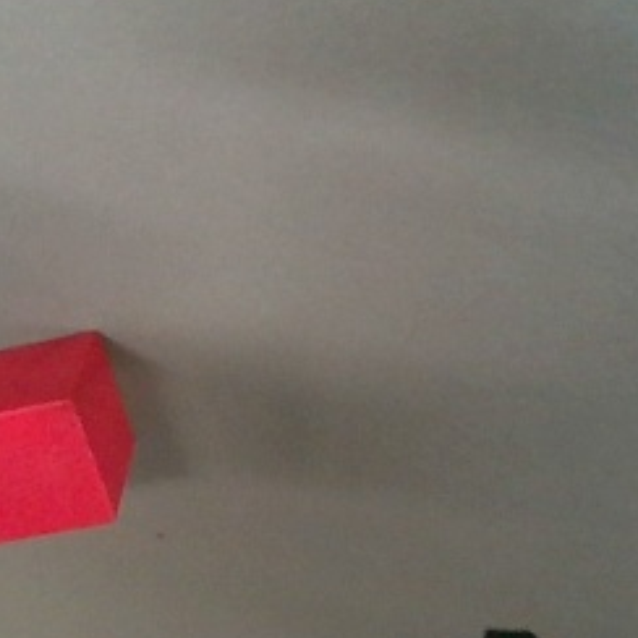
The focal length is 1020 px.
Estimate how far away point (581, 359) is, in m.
0.24
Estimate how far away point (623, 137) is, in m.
0.21
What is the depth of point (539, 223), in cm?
22.4
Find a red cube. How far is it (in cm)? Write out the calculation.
Location: (35, 440)
Endpoints: (14, 349), (52, 531)
Size in pixels = sqrt((52 - 14)**2 + (531 - 349)**2) = 186 px
Physical size ~ 4.4 cm
Distance from the camera = focal length * physical size / size in pixels = 1020 * 4.4 / 186 = 24.1 cm
